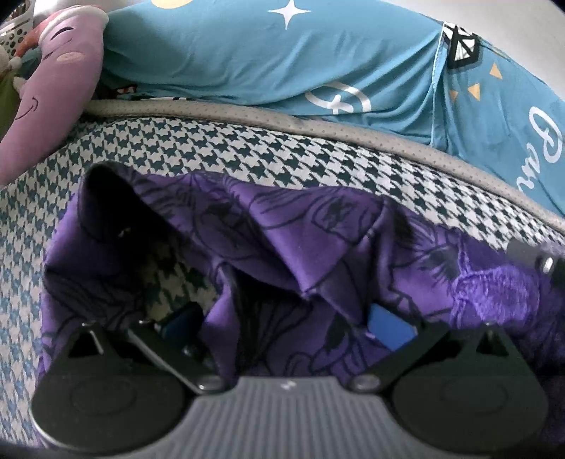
How far from the camera would you say the spot at (363, 137) is (inches)? Round it.
Approx. 10in
Find the depth of the houndstooth bed cover at (219, 148). I need it in inches. Round it.
Approx. 10in
Estimate the distance from the camera to the teal sheet at (283, 60). I need it in inches. Round it.
Approx. 10in
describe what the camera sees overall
A crumpled dark purple piece of fabric or clothing lies on a black-and-white houndstooth cover, with the dark gripper in the foreground. Behind it is teal fabric with printed shapes, and a pink stuffed item sits at the upper left.
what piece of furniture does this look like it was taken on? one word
Bed
Which is farther away in this picture, the spot at (369, 173) or the spot at (145, 285)?
The spot at (369, 173)
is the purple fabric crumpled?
Yes, it's bunched up with lots of folds.
